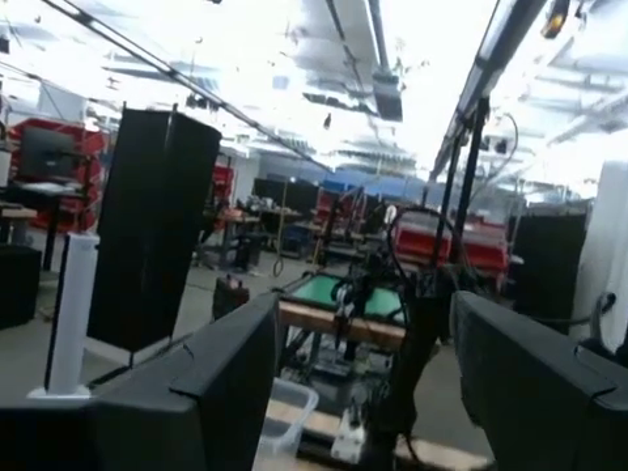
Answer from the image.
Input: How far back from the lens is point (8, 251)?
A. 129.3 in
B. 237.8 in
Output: A
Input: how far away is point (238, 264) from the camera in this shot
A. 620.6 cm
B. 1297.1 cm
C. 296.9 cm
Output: A
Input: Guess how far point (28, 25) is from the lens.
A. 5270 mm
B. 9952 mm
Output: A
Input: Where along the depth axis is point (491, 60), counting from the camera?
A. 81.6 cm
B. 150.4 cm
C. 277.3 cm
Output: C
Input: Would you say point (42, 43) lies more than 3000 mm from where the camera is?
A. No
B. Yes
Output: B
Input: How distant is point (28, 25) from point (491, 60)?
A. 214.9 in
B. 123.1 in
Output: A
